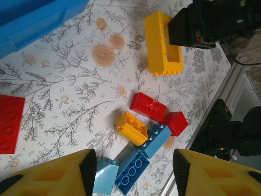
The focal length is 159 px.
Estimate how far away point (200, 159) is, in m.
0.07
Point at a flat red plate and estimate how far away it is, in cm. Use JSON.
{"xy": [10, 123], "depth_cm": 17.4}
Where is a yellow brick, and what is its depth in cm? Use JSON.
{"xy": [131, 127], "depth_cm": 23.7}
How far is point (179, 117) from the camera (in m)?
0.30
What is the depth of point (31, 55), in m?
0.21
